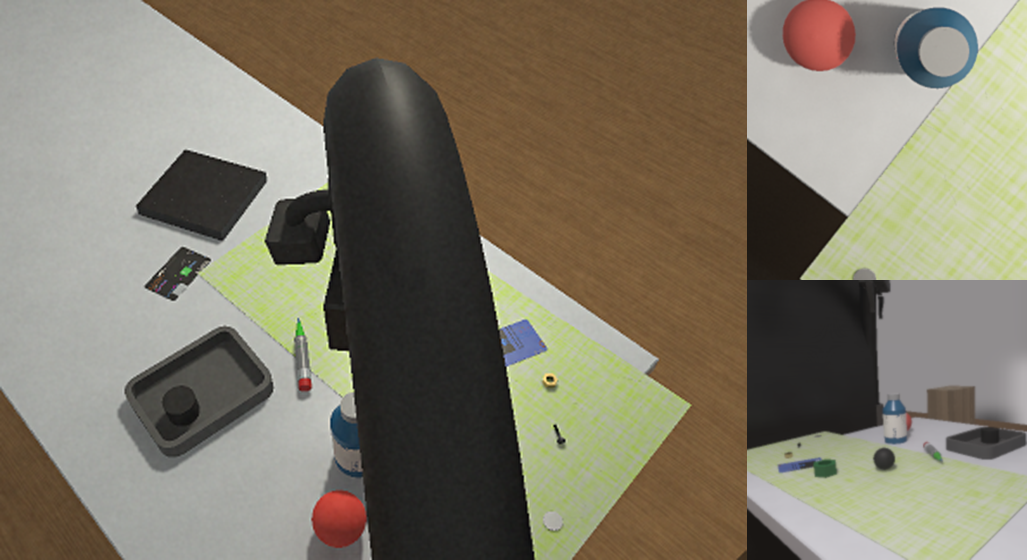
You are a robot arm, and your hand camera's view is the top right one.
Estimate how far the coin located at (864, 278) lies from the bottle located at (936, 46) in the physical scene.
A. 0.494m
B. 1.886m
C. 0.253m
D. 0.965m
C.
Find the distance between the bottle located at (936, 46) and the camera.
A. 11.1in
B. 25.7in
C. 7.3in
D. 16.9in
A.
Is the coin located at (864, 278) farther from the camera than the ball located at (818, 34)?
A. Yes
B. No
A.
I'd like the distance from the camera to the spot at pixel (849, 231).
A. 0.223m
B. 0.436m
B.
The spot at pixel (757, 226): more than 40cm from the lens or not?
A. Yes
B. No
A.
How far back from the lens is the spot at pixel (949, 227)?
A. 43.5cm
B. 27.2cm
A.
